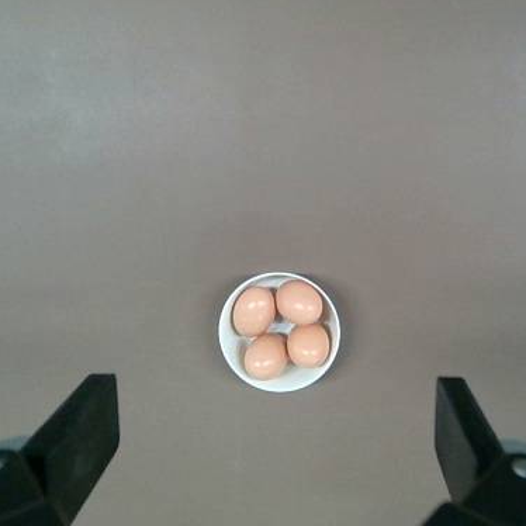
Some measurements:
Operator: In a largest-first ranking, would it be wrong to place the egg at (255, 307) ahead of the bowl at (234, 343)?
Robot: yes
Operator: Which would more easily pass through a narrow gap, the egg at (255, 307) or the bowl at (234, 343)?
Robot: the egg
